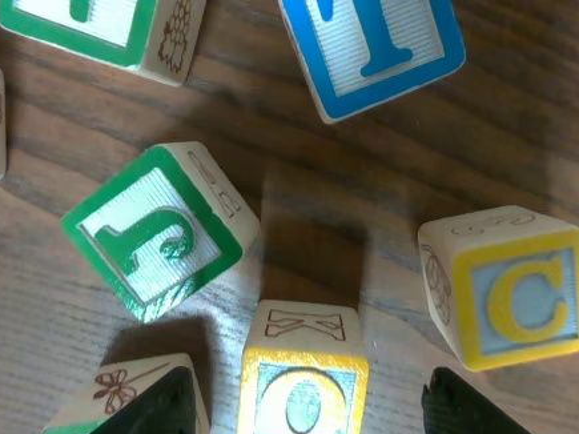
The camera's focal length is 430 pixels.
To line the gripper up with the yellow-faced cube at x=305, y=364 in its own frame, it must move 0.4 centimeters up.
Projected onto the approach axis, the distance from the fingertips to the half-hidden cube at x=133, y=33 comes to 2.2 centimeters.
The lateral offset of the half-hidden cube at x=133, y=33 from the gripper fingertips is 3.3 centimeters left.
